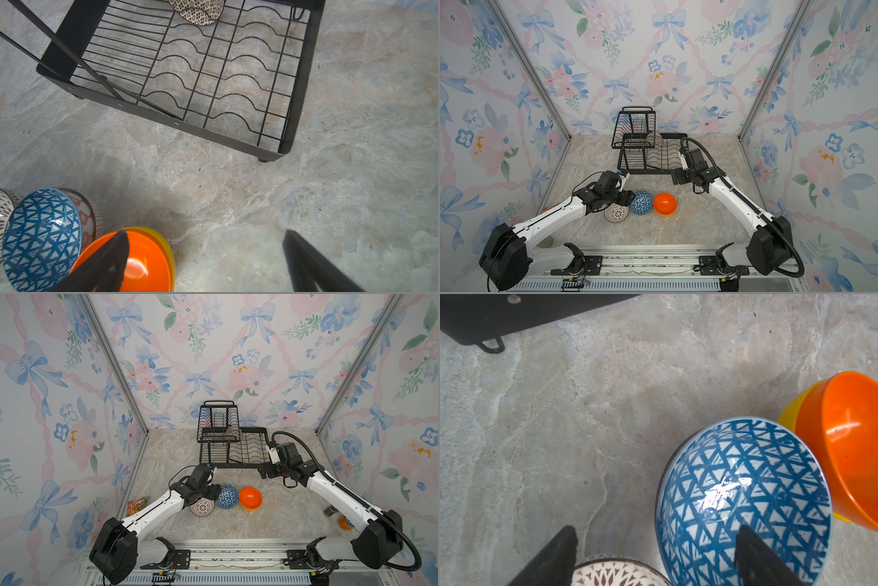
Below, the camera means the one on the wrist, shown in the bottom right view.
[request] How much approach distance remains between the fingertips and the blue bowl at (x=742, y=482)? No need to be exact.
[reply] About 7 cm along the axis.
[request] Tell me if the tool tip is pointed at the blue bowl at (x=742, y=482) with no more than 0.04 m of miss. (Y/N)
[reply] N.
